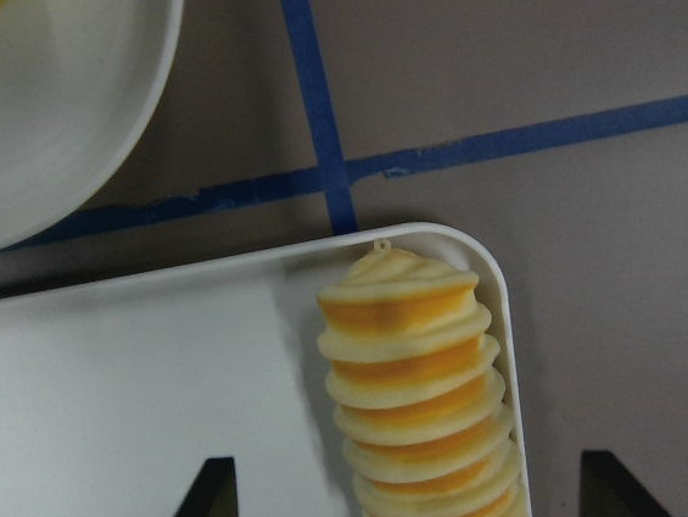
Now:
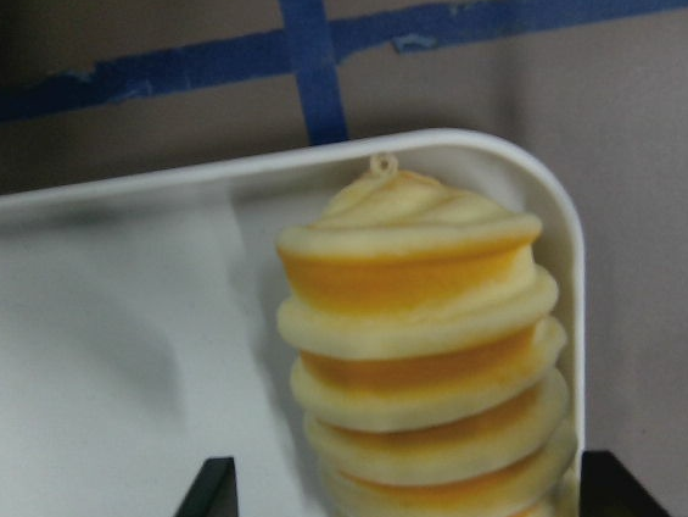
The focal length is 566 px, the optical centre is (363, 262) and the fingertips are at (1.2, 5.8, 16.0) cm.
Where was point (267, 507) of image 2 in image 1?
[301, 494]
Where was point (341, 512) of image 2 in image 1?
[361, 477]
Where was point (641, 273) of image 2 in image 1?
[548, 307]
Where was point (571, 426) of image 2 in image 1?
[509, 408]
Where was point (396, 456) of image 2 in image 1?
[397, 425]
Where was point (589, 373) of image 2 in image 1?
[522, 377]
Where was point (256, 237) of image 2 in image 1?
[298, 294]
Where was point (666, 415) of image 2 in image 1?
[578, 406]
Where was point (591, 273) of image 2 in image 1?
[515, 308]
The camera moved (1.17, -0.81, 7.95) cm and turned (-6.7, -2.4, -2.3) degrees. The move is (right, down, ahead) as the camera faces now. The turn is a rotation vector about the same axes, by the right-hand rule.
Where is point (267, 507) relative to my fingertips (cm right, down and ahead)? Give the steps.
Match in image 1: (301, 494)
Lens distortion: small
Corrected for the turn = (301, 494) rotated by (6.7, 2.4, 2.3) degrees = (319, 417)
Shift in y = 417 - 507 = -90 px
Pixels from centre = 417 - 262 = 155 px
Depth = (focal length * move down - pixels from centre * move ahead) / shift = (566 * (-0.81) - 155 * 7.95) / (-90) = (-458.46 - 1232.25) / (-90) = -1690.71 / (-90) = 18.8 cm
Right of the camera = (x - centre x) * depth / focal length = (267 - 363) * 18.8 / 566 = -3.2 cm
Down from the camera = (y - centre y) * depth / focal length = (507 - 262) * 18.8 / 566 = 8.1 cm
From the fingertips = (right, down, depth) - fingertips = (-3.2, 8.1, 18.8) - (1.2, 5.8, 16.0) = (-4.4, 2.3, 2.8) cm
Between the fingers? no
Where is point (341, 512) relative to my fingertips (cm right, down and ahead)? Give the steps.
Match in image 1: (361, 477)
Lens distortion: small
Corrected for the turn = (361, 477) rotated by (6.7, 2.4, 2.3) degrees = (377, 404)
Shift in y = 404 - 512 = -108 px
Pixels from centre = 404 - 262 = 142 px
Depth = (focal length * move down - pixels from centre * move ahead) / shift = (566 * (-0.81) - 142 * 7.95) / (-108) = (-458.46 - 1128.9) / (-108) = -1587.36 / (-108) = 14.7 cm
Right of the camera = (x - centre x) * depth / focal length = (341 - 363) * 14.7 / 566 = -0.6 cm
Down from the camera = (y - centre y) * depth / focal length = (512 - 262) * 14.7 / 566 = 6.5 cm
From the fingertips = (right, down, depth) - fingertips = (-0.6, 6.5, 14.7) - (1.2, 5.8, 16.0) = (-1.8, 0.7, -1.3) cm
Between the fingers? yes
